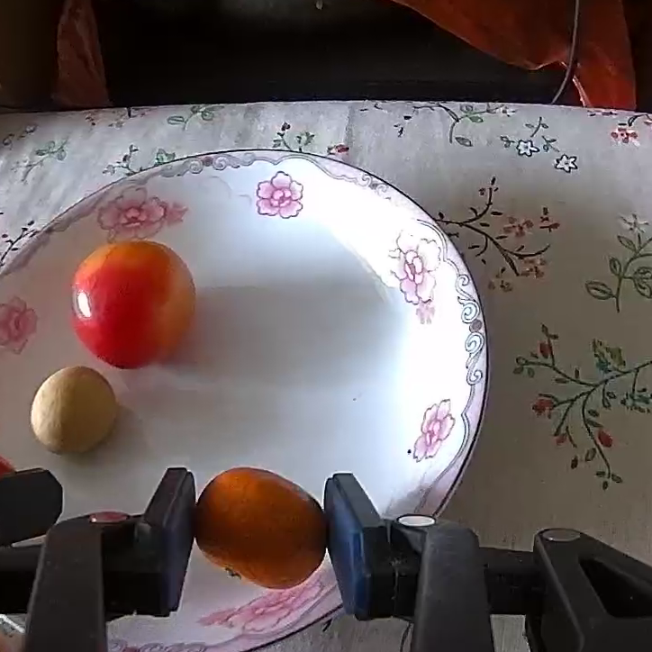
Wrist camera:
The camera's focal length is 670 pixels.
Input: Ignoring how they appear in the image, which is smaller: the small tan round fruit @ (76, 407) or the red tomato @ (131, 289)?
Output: The small tan round fruit.
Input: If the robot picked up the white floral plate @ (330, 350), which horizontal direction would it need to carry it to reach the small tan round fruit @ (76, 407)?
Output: Left.
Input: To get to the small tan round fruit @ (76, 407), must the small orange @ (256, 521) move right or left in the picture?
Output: Left.
